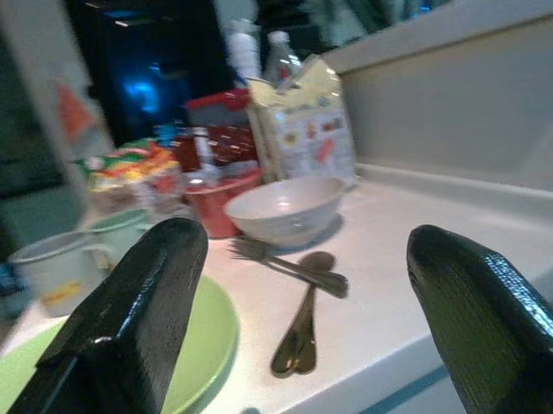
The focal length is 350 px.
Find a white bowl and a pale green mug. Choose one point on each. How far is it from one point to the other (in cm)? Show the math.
White bowl: pixel (304, 216), depth ≈ 39.2 cm
Pale green mug: pixel (66, 265), depth ≈ 38.7 cm
Difference across the image ≈ 27.0 cm
Depth difference = 39.2 − 38.7 = 0.5 cm
Distance = √(difference across the image² + depth difference²) = √(27.0² + 0.5²) = 27.0 cm
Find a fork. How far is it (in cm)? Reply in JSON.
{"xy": [251, 249], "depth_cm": 45.8}
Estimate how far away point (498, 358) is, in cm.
6.3
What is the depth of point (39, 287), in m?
0.385
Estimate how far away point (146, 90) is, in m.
0.706
